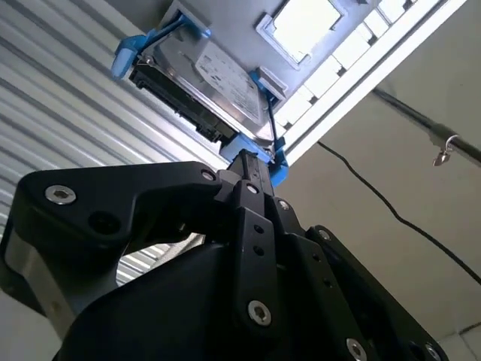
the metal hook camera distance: 46.0 cm
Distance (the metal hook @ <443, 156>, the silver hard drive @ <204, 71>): 43.2 cm
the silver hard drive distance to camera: 19.9 cm
